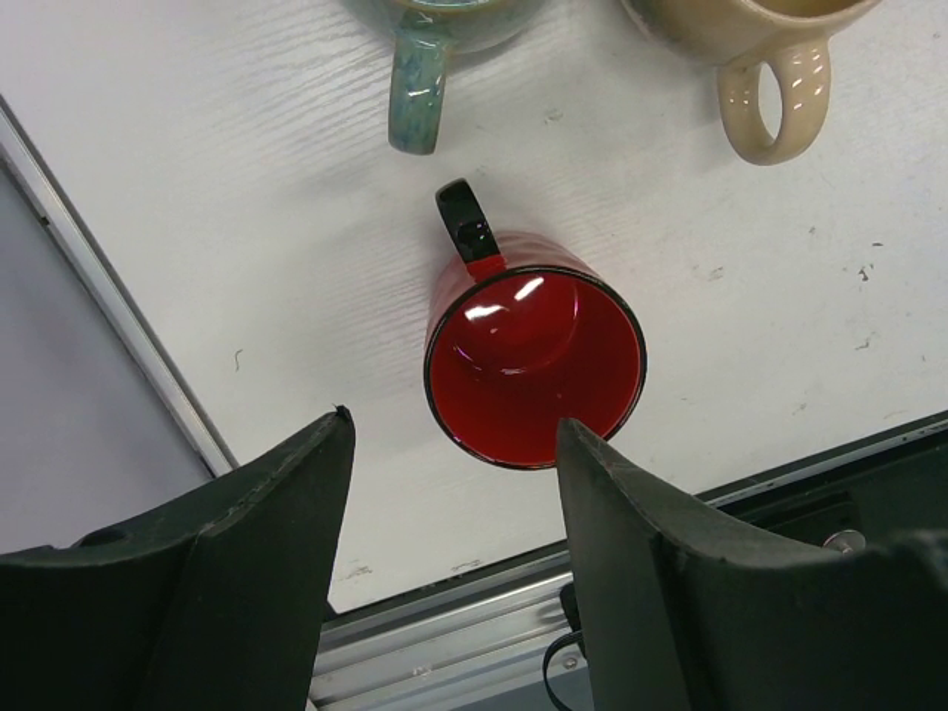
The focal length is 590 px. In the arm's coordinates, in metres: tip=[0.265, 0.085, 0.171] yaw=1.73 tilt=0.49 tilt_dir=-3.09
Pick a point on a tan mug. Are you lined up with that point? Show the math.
Tan mug: at (735, 36)
Going straight down, the gripper lands at: (449, 329)
Error right in the picture ≈ 0.098 m
Error up in the picture ≈ 0.100 m
Picture right, in the arm's axes = (cos(yaw), sin(yaw)) = (cos(1.73), sin(1.73)) = (-0.159, 0.987)
Picture up, in the arm's axes = (-sin(yaw), cos(yaw)) = (-0.987, -0.159)
Move = error right * picture right + error up * picture up = 0.098 * (-0.159, 0.987) + 0.100 * (-0.987, -0.159) = (-0.114, 0.081) m
Target = tip + move = (0.265, 0.085) + (-0.114, 0.081) = (0.151, 0.166) m
Distance to move = sqrt((-0.114)^2 + 0.081^2) = 0.140 m
Lined up (within 0.02 m)? 0.140 >= 0.02, so no
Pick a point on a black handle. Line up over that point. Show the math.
Black handle: at (459, 208)
Going straight down, the gripper lands at: (449, 329)
Error right in the picture ≈ 0.005 m
Error up in the picture ≈ 0.042 m
Picture right, in the arm's axes = (cos(yaw), sin(yaw)) = (cos(1.73), sin(1.73)) = (-0.159, 0.987)
Picture up, in the arm's axes = (-sin(yaw), cos(yaw)) = (-0.987, -0.159)
Move = error right * picture right + error up * picture up = 0.005 * (-0.159, 0.987) + 0.042 * (-0.987, -0.159) = (-0.042, -0.002) m
Target = tip + move = (0.265, 0.085) + (-0.042, -0.002) = (0.223, 0.083) m
Distance to move = sqrt((-0.042)^2 + (-0.002)^2) = 0.042 m
Lined up before moving (within 0.02 m)? 0.042 >= 0.02, so no
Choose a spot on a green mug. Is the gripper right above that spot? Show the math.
Green mug: at (433, 30)
Going straight down, the gripper lands at: (449, 329)
Error right in the picture ≈ -0.004 m
Error up in the picture ≈ 0.100 m
Picture right, in the arm's axes = (cos(yaw), sin(yaw)) = (cos(1.73), sin(1.73)) = (-0.159, 0.987)
Picture up, in the arm's axes = (-sin(yaw), cos(yaw)) = (-0.987, -0.159)
Move = error right * picture right + error up * picture up = -0.004 * (-0.159, 0.987) + 0.100 * (-0.987, -0.159) = (-0.098, -0.020) m
Target = tip + move = (0.265, 0.085) + (-0.098, -0.020) = (0.167, 0.065) m
Distance to move = sqrt((-0.098)^2 + (-0.020)^2) = 0.100 m
Lined up (within 0.02 m)? 0.100 >= 0.02, so no
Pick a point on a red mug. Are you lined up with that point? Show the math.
Red mug: at (535, 344)
Going straight down, the gripper lands at: (449, 329)
Error right in the picture ≈ 0.046 m
Error up in the picture ≈ -0.039 m
Picture right, in the arm's axes = (cos(yaw), sin(yaw)) = (cos(1.73), sin(1.73)) = (-0.159, 0.987)
Picture up, in the arm's axes = (-sin(yaw), cos(yaw)) = (-0.987, -0.159)
Move = error right * picture right + error up * picture up = 0.046 * (-0.159, 0.987) + (-0.039) * (-0.987, -0.159) = (0.031, 0.052) m
Target = tip + move = (0.265, 0.085) + (0.031, 0.052) = (0.296, 0.137) m
Distance to move = sqrt(0.031^2 + 0.052^2) = 0.061 m
Lined up (within 0.02 m)? 0.061 >= 0.02, so no
